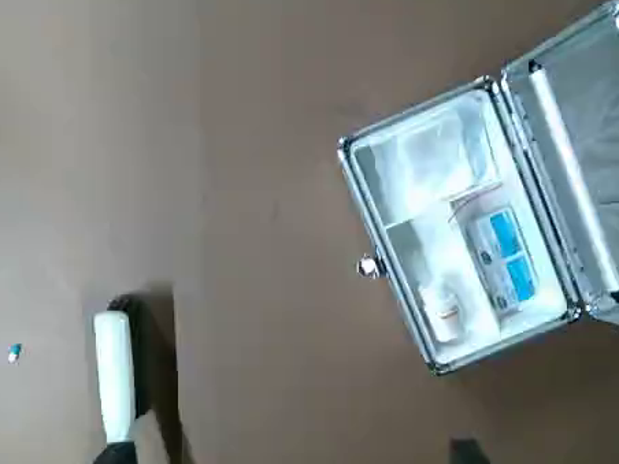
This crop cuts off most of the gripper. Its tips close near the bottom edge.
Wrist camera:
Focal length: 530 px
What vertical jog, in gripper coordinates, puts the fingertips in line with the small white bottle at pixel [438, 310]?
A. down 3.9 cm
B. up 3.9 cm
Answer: A. down 3.9 cm
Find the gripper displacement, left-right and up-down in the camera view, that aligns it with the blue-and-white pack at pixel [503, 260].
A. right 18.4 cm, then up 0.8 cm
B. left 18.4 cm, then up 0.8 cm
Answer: A. right 18.4 cm, then up 0.8 cm
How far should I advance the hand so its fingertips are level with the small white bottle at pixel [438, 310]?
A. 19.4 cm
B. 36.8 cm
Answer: B. 36.8 cm
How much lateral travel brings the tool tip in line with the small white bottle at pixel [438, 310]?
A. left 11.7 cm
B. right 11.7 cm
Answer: B. right 11.7 cm
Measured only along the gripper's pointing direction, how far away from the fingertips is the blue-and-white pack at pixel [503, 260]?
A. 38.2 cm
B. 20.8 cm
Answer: A. 38.2 cm
